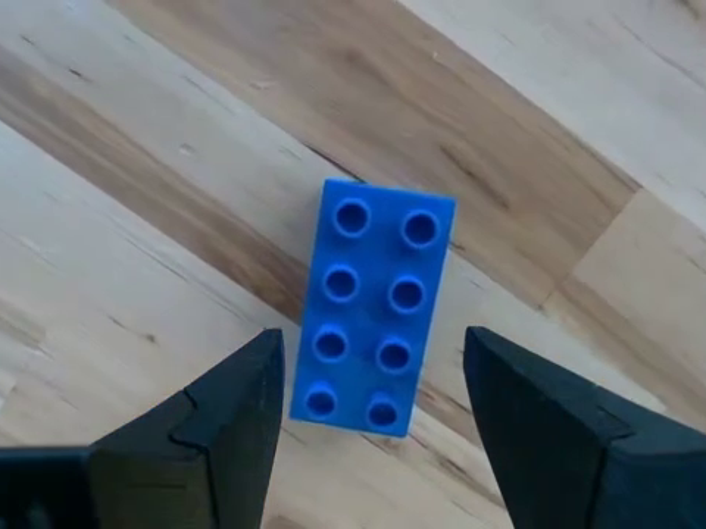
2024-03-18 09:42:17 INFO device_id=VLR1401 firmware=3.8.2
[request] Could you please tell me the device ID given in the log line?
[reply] VLR1401
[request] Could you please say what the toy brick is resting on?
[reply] On the wooden surface.
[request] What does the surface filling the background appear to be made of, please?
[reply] It appears to be made of wood.
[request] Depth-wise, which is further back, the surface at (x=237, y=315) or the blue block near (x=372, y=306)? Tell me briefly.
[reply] the surface at (x=237, y=315)
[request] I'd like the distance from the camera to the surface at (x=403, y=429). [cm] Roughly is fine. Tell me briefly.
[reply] Around 12 cm.
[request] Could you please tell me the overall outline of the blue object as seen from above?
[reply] It looks like an elongated rectangle.
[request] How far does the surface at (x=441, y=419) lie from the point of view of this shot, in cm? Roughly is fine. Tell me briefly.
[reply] I'd estimate 15 cm.
